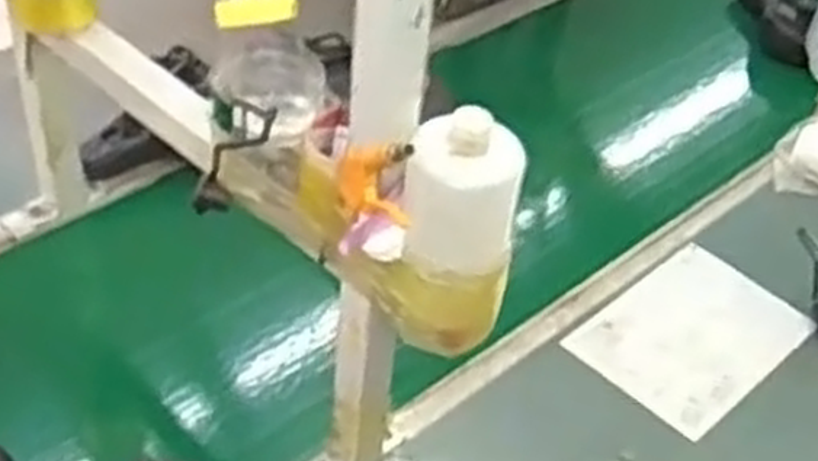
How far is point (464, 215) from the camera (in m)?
0.936
